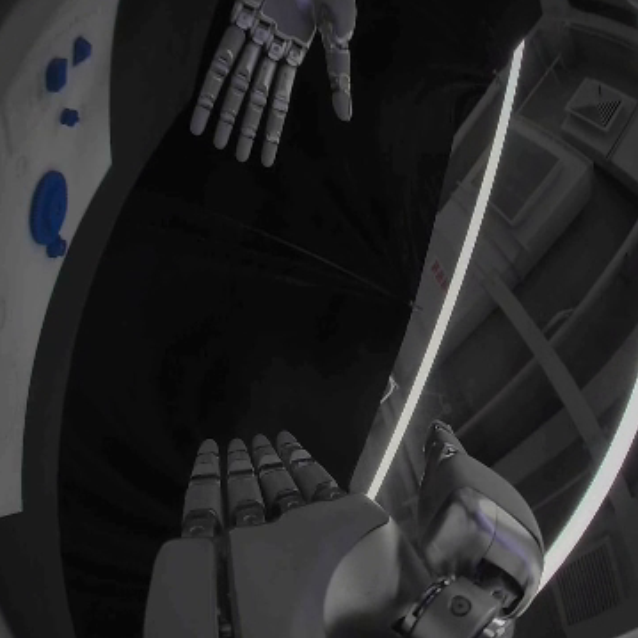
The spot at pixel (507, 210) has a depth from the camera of 6 ft.
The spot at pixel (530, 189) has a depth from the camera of 5 ft.
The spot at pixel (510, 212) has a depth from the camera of 6 ft.
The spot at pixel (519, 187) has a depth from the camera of 5 ft.
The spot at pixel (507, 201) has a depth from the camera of 6 ft.
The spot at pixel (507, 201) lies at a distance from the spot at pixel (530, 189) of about 1 ft.
